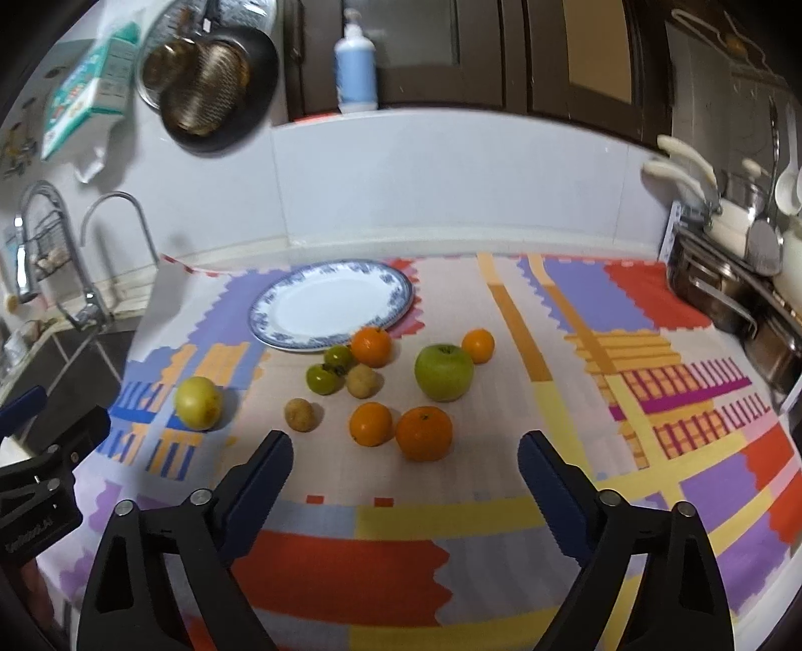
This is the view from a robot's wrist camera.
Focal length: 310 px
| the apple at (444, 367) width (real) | 0.048 m |
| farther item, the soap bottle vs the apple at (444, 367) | the soap bottle |
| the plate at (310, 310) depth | 0.386 m |
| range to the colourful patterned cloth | 0.166 m |
